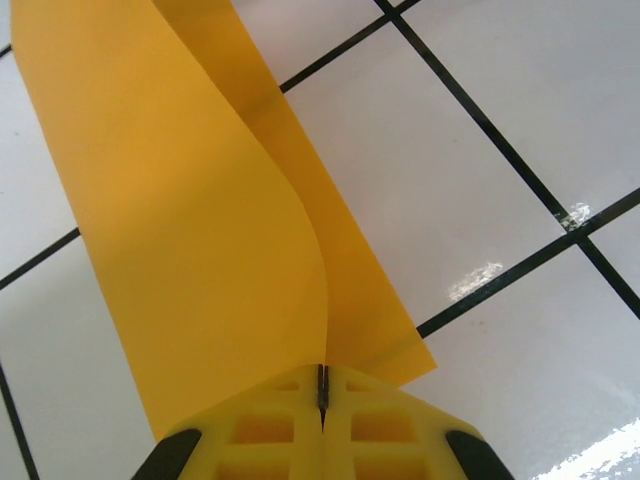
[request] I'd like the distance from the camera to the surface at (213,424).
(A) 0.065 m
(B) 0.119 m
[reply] A
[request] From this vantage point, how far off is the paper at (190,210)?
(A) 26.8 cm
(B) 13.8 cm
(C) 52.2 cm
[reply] B
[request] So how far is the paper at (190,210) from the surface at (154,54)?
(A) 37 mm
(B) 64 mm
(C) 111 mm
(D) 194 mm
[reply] B
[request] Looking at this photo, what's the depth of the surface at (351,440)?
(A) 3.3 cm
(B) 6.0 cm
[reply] B
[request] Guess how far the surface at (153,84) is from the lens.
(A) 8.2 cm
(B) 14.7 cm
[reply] B
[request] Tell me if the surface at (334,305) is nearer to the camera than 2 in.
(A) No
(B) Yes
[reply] A
